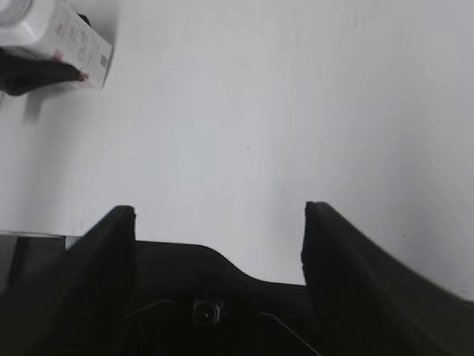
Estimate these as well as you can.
> Would the fingertips overshoot the bottle at 36,26 if the gripper advanced 100 millimetres?
no
> Could the fingertips reach the cap at 5,0 only by traveling more than 170 millimetres in a straight line?
yes
> Keeping the gripper fixed, which way in the image must the bottle at 36,26 be moved to line up with it: left or right?
right
> To steer the gripper away from the bottle at 36,26, which vertical direction in the image is correct?
down
